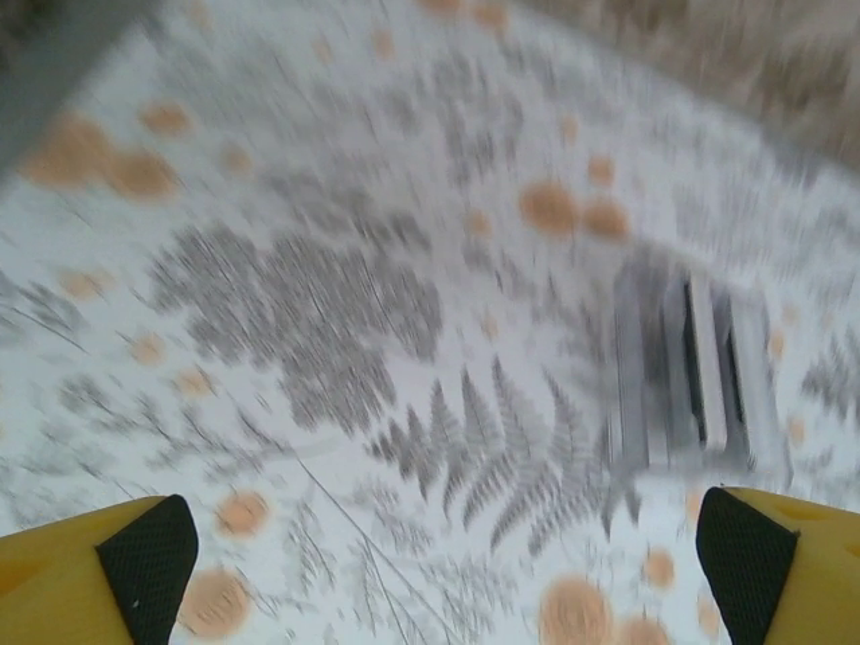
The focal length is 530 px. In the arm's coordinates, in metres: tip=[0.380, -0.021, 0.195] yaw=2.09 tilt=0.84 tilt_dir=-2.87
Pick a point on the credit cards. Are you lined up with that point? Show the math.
Credit cards: pixel (692, 363)
Spot straight below the gripper: (346, 516)
Offset right in the picture ≈ 0.162 m
Offset up in the picture ≈ 0.071 m
Picture right, in the arm's axes = (cos(yaw), sin(yaw)) = (cos(2.09), sin(2.09)) = (-0.496, 0.868)
Picture up, in the arm's axes = (-sin(yaw), cos(yaw)) = (-0.868, -0.496)
Move = offset right × picture right + offset up × picture up = 0.162 × (-0.496, 0.868) + 0.071 × (-0.868, -0.496) = (-0.142, 0.105) m
Target = tip + move = (0.380, -0.021) + (-0.142, 0.105) = (0.238, 0.084) m
Length of the move = √((-0.142)² + 0.105²) = 0.177 m
Lined up (within 0.02 m)? 0.177 ≥ 0.02, so no
